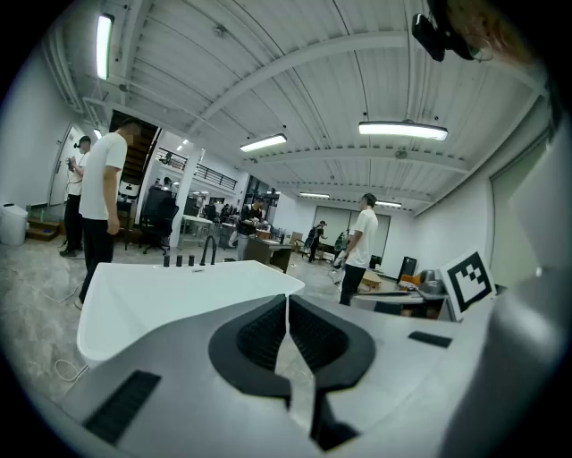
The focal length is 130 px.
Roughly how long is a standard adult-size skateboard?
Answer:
About 80 centimetres
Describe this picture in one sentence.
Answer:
A fisheye view past a dark gripper shows a white bathtub, several people standing around, and a black-and-white square marker in a large room with bright ceiling lights.
From the camera's point of view, which is nearer: the point at column 348, row 160 or the point at column 382, row 155?
Answer:
point at column 382, row 155
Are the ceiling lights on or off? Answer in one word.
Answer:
On
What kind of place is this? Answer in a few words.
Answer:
A large indoor workspace
Is the point located at column 179, row 291 further back in the scene than the point at column 391, row 190?
Answer:
Nope.
